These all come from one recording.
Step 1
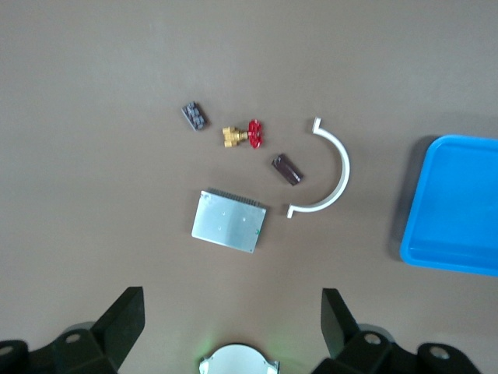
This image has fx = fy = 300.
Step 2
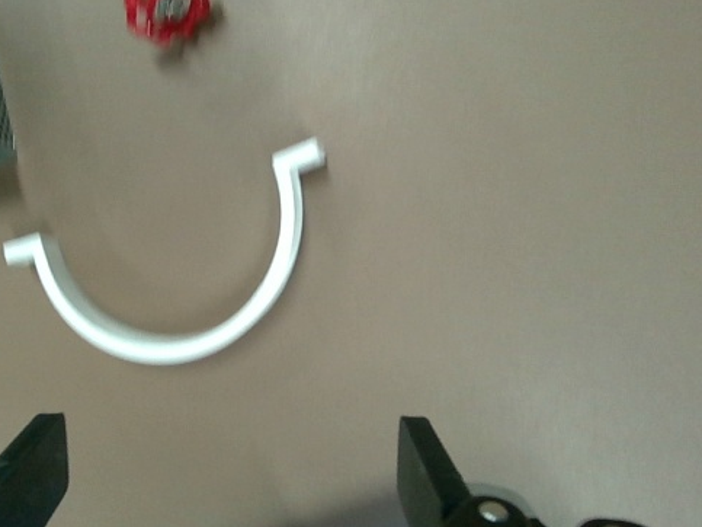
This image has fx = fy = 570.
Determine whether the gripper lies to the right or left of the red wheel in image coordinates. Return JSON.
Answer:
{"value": "right"}
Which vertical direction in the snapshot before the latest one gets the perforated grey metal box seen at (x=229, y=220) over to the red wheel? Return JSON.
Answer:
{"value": "up"}
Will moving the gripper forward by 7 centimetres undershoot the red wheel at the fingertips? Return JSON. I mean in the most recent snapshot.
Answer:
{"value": true}
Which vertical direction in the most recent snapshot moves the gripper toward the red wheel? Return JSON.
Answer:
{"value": "up"}
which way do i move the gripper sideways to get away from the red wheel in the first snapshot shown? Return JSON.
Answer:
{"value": "left"}
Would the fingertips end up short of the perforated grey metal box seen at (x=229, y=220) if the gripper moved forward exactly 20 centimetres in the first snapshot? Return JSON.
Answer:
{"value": true}
